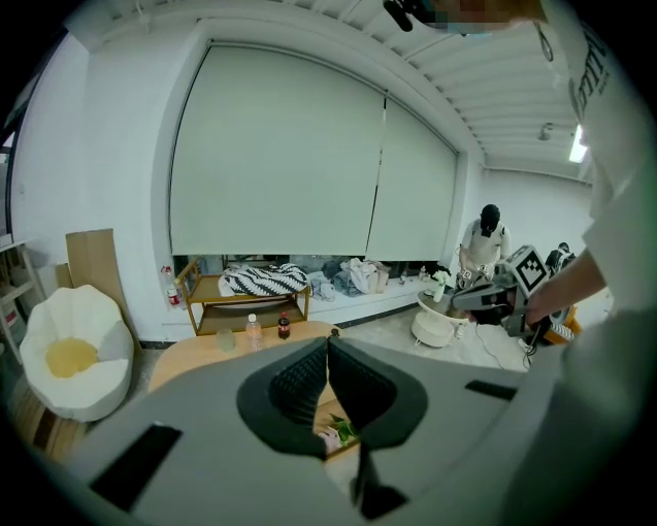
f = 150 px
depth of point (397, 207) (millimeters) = 1603
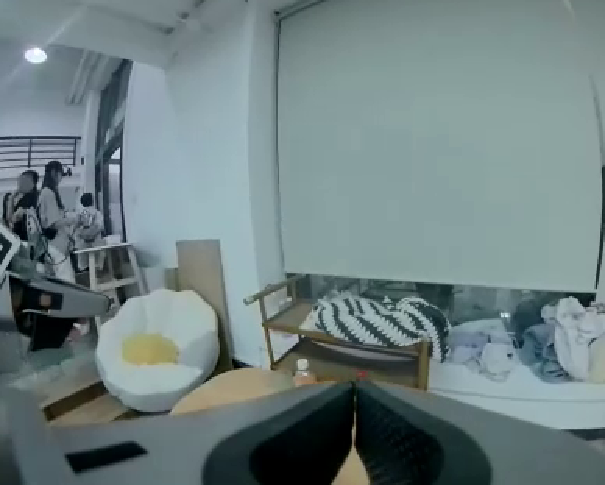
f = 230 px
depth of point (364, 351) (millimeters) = 1022
